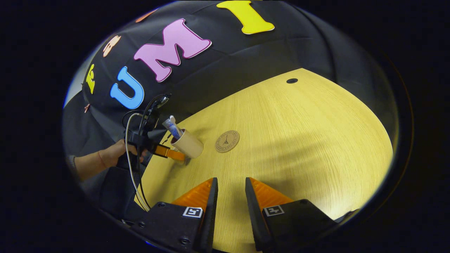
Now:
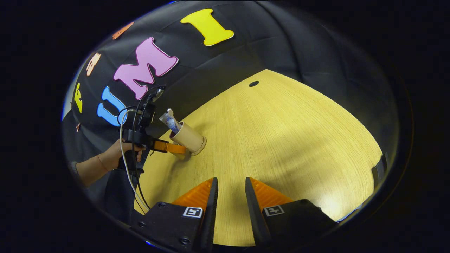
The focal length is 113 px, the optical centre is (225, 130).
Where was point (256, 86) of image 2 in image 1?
[295, 83]
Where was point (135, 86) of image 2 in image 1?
[158, 67]
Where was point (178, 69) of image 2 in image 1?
[210, 52]
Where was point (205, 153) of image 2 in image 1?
[237, 150]
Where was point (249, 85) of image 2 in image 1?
[287, 81]
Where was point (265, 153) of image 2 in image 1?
[314, 159]
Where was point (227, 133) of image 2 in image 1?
[266, 130]
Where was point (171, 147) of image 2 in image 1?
moved
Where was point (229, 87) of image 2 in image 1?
[262, 80]
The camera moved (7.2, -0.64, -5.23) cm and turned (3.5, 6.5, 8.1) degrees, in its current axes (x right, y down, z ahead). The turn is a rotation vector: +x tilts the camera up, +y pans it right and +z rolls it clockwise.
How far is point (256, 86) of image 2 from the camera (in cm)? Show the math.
Same point in image 1: (295, 83)
Lens distortion: too large to triangulate
Estimated depth ≈ 45.1 cm
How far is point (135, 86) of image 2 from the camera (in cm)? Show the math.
Same point in image 1: (158, 67)
Lens distortion: too large to triangulate
Estimated depth ≈ 45.3 cm
